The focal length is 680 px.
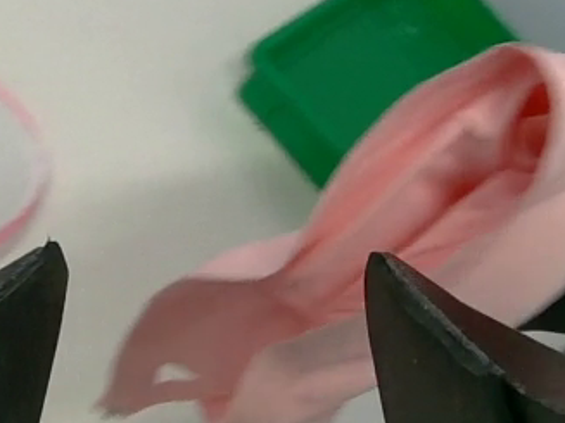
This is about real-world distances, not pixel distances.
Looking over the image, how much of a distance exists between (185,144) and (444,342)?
48.2 cm

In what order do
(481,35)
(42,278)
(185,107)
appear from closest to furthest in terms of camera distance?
(42,278) < (185,107) < (481,35)

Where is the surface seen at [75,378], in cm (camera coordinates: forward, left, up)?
(43.5, 13.5, -10.9)

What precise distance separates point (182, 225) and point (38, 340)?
0.399 metres

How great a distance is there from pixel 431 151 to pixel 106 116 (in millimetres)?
398

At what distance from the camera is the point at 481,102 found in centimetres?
17.7

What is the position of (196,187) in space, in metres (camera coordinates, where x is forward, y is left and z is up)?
(0.548, 0.071, 0.020)

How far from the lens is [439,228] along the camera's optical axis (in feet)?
0.629

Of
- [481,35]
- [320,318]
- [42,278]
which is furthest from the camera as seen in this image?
[481,35]

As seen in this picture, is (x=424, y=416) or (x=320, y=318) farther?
(x=320, y=318)

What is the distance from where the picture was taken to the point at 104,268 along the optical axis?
477 millimetres

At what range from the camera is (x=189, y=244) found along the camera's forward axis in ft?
1.718

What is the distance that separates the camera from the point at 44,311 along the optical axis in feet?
0.432

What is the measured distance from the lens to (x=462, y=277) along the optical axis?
0.626 ft

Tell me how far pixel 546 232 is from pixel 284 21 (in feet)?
1.782

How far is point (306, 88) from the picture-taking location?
0.666 metres

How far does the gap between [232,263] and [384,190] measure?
0.058 metres

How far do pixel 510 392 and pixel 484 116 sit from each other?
0.373ft

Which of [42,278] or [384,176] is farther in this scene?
[384,176]

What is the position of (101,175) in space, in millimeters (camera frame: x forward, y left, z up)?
(506, 138, 28)

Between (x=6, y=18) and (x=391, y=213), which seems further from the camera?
(x=6, y=18)

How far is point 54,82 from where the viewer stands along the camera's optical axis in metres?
0.517

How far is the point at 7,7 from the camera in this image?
522 mm
